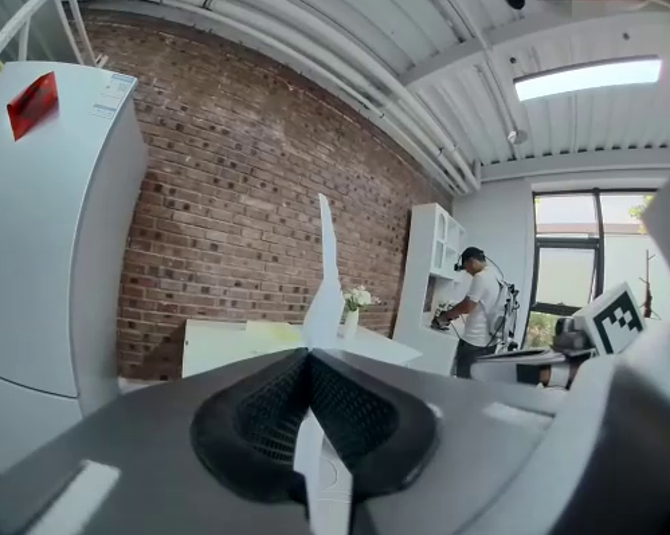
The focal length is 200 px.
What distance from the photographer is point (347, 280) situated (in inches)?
61.54

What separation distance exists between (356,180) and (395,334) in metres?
1.469

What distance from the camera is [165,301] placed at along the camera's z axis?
811 millimetres

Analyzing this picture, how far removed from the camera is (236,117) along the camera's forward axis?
0.916 m

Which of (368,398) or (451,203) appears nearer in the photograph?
(368,398)

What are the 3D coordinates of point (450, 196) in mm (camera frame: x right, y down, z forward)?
(1780, -1058, 2809)

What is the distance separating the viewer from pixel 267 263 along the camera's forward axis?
3.765 feet

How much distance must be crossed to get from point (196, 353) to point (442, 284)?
7.946 ft

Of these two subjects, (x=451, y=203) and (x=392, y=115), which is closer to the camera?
(x=392, y=115)

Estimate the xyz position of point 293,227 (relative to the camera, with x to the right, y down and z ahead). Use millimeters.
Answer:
(-259, -253, 1230)

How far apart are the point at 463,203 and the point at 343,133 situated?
2.299m

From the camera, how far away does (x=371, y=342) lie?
4.091 feet

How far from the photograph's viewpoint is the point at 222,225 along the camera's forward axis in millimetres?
960

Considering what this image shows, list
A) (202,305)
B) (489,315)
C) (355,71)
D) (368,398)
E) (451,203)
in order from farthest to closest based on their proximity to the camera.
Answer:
(451,203) > (489,315) > (355,71) > (202,305) > (368,398)

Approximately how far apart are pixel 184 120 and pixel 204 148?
203 millimetres

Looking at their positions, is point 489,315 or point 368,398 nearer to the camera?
point 368,398

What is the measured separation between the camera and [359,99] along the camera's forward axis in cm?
132.4

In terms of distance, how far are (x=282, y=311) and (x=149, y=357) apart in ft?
2.643

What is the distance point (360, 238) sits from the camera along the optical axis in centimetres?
161.4

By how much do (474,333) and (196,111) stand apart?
2.437m

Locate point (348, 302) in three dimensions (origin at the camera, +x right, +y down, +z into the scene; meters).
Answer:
(0.079, 0.203, 1.175)

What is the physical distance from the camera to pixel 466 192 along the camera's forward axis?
2571 mm

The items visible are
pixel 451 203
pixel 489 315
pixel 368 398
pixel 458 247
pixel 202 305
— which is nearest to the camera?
pixel 368 398
